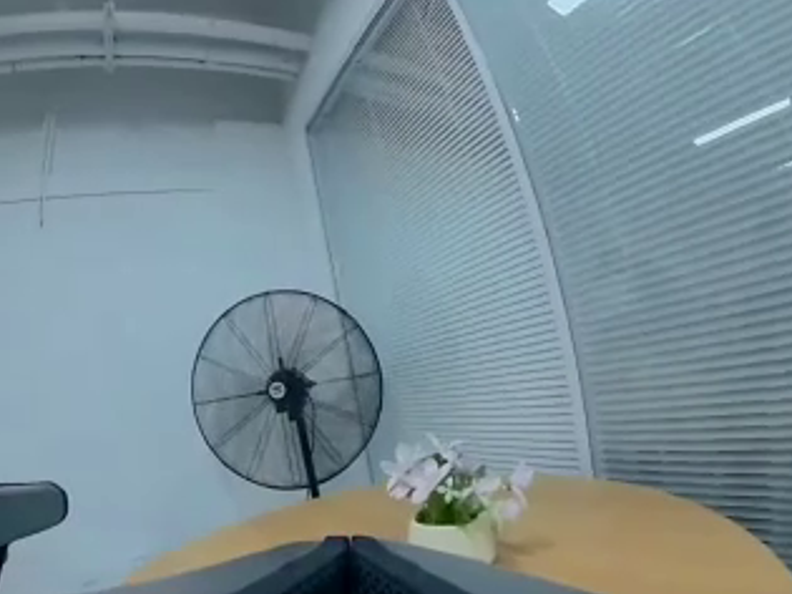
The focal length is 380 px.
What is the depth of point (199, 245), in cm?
176.9
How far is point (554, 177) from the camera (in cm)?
77.9
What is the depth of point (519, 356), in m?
0.945
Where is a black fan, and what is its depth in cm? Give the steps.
Position in the image: (287, 373)
Opposite edges: (217, 320), (356, 459)
Size in the image = √((356 - 217)² + (459 - 320)²) = 197 px
Physical size ≈ 78.2 cm
Depth = focal length × physical size / size in the image = 380 × 78.2 / 197 = 150.8 cm
